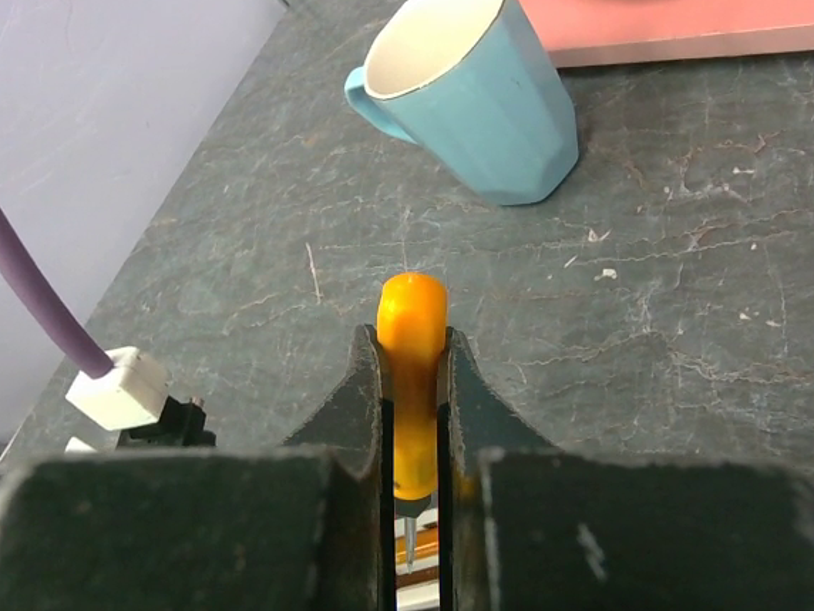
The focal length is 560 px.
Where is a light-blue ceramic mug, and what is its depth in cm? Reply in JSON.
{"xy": [458, 79], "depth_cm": 23.8}
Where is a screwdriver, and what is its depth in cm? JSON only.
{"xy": [414, 296], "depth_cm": 11.9}
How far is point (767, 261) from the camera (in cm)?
23.1
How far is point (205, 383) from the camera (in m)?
0.44
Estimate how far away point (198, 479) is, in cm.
3.3
